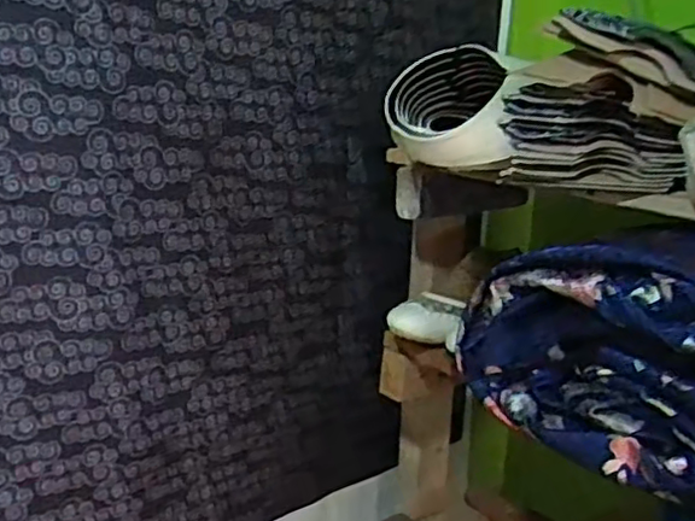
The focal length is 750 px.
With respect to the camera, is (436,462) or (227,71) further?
(436,462)

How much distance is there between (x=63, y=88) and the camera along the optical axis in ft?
2.069

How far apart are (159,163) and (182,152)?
2.8 centimetres

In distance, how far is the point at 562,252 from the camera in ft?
2.085

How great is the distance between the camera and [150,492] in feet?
2.558

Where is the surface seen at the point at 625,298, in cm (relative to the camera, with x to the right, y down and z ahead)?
(22.3, 3.0, 60.3)

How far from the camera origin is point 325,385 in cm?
92.8

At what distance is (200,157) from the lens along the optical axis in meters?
0.746

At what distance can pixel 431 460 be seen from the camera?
963mm

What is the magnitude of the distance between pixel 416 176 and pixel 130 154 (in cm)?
29.6

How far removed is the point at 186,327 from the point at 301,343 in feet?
0.534

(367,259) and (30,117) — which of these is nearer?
(30,117)

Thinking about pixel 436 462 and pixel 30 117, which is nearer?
pixel 30 117

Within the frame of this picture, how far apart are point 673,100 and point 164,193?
0.459 meters

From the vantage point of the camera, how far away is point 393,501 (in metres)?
1.013

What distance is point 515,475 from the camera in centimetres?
108.6

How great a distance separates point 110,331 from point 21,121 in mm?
206

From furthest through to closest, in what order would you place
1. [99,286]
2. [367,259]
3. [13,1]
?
[367,259] → [99,286] → [13,1]

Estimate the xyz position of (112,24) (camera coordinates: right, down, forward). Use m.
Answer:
(-0.204, -0.205, 0.649)

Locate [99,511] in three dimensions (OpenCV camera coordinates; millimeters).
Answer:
(-243, 246, 742)

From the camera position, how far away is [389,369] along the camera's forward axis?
86.9 cm

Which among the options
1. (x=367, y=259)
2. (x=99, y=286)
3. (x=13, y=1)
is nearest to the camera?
(x=13, y=1)

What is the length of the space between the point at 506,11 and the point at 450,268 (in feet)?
1.220
